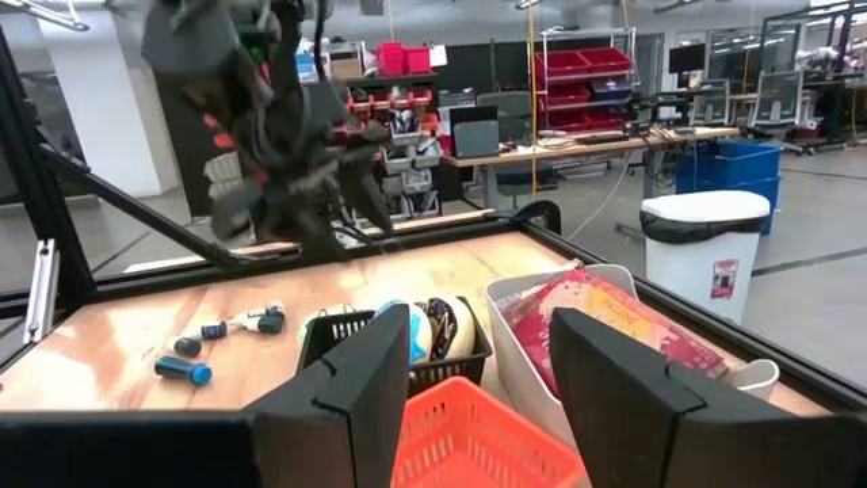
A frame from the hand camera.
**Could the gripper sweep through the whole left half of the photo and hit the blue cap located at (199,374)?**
yes

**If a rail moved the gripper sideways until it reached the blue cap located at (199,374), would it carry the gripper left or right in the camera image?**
left

